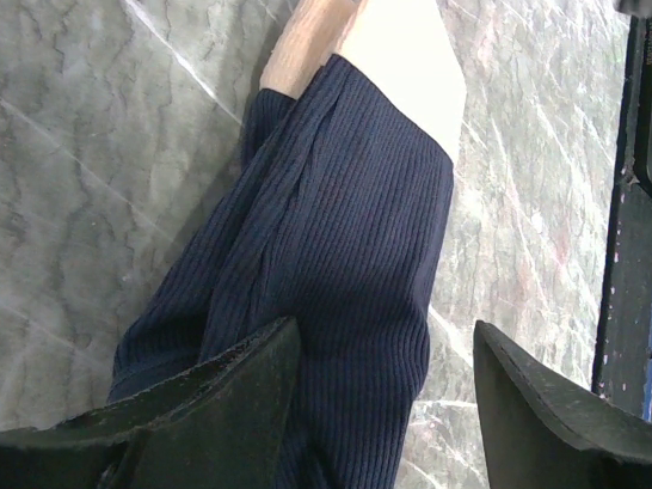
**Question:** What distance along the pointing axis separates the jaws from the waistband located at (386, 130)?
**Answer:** 4.1 centimetres

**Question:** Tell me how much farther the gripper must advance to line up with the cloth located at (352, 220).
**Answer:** 2.2 centimetres

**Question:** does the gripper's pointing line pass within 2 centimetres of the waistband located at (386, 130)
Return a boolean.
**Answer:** false

